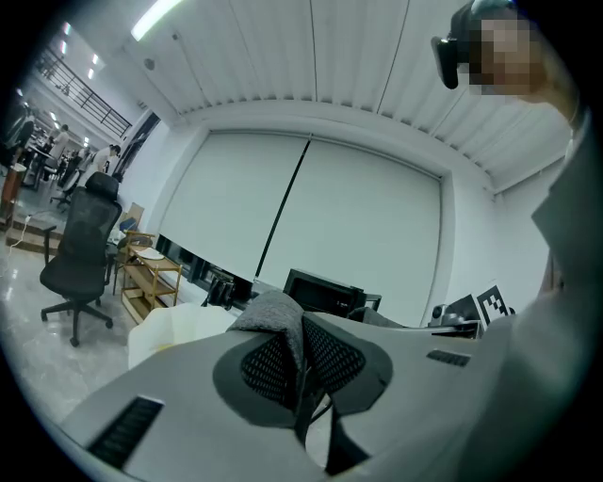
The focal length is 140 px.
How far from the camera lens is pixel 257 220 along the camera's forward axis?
1.395 metres

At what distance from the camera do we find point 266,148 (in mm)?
1562

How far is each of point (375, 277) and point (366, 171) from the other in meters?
1.108

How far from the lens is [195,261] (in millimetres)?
1440

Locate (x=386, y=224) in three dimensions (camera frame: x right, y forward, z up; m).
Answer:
(0.832, 1.274, 0.165)

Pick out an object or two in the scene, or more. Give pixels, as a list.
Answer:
- grey padded strap (274, 315)

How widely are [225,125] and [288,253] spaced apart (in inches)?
83.74

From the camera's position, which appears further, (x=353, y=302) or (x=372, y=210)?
(x=372, y=210)

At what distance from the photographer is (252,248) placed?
135.2 centimetres

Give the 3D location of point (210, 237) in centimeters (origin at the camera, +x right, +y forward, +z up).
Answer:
(-101.6, 142.5, 3.9)

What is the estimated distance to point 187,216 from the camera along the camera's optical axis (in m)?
1.521

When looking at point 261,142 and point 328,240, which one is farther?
point 261,142

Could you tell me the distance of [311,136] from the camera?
1499 mm

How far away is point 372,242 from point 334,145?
1204 mm

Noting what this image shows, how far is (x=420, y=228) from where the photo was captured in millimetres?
1233

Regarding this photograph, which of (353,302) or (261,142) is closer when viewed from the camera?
(353,302)

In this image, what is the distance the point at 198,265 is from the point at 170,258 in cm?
81.6

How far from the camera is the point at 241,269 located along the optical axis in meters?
1.326
